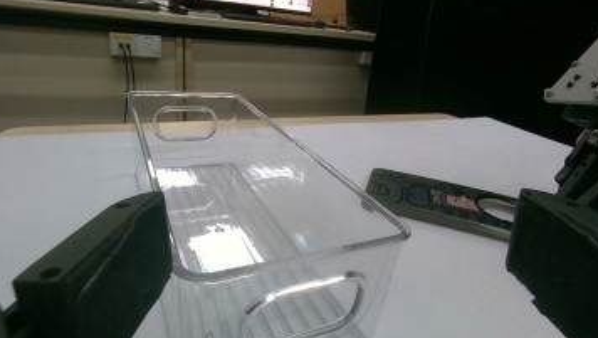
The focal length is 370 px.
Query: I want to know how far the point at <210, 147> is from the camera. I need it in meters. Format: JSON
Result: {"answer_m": 0.366}
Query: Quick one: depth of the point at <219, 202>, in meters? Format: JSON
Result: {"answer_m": 0.310}
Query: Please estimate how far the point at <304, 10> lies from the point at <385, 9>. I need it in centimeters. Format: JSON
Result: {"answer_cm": 68.4}
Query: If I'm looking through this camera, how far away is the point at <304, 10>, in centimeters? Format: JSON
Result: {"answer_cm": 200.1}
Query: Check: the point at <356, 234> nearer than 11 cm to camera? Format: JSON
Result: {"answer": false}
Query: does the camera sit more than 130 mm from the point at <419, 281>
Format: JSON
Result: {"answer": true}
